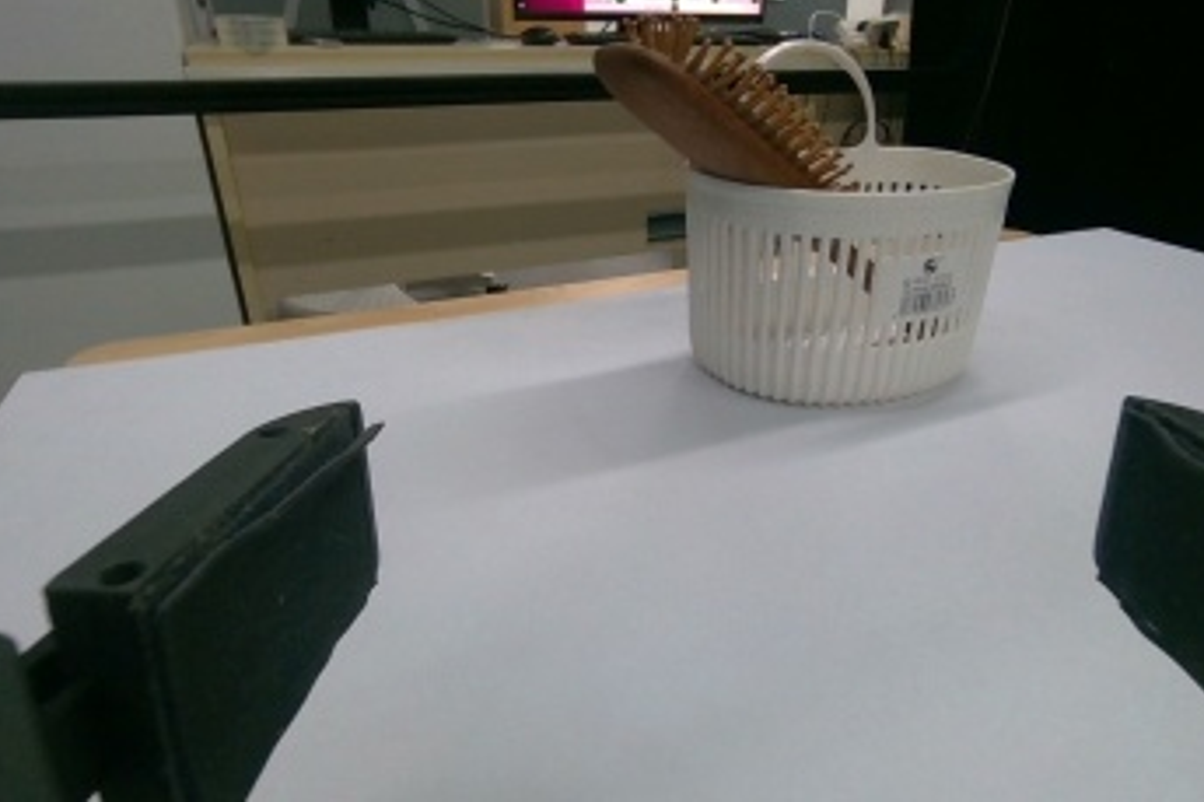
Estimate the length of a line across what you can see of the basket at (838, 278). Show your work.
Actual span ~ 14.4 cm
Edge pixels: (686, 193), (988, 269)
Span in the image = sqrt((988 - 686)**2 + (269 - 193)**2) = 311 px
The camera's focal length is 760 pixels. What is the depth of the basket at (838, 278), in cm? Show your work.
Depth = focal length * actual span / span in the image = 760 * 14.4 / 311 = 35.2 cm
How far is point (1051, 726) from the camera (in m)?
0.195
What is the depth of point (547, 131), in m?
1.472
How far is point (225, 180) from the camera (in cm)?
126.7
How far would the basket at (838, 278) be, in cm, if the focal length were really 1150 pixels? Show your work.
Depth = focal length * actual span / span in the image = 1150 * 14.4 / 311 = 53.2 cm
